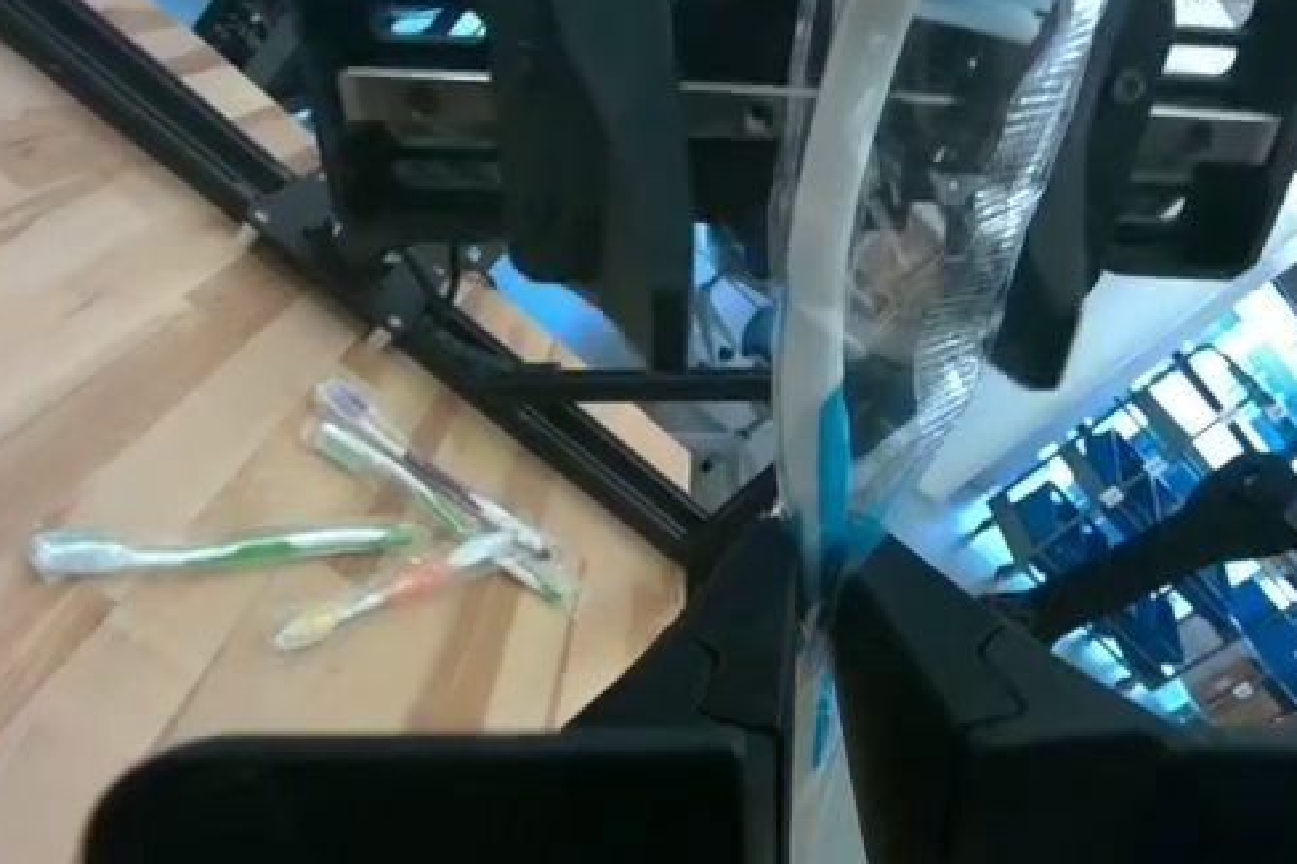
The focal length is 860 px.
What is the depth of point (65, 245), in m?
0.457
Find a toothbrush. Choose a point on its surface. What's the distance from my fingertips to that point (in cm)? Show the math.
Where the fingertips would meet: at (816, 544), depth ≈ 11.0 cm
Toothbrush: at (67, 554), depth ≈ 35.0 cm
Forward = object depth - fingertip depth = 35.0 - 11.0 = 24.0 cm
Right of the fingertips ≈ -28.5 cm
Down from the fingertips ≈ 4.7 cm
Straight-line distance = √(forward² + right² + down²) = √(24.0² + (-28.5)² + 4.7²) = 37.6 cm
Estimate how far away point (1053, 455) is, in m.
5.152
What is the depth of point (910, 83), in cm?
9.0
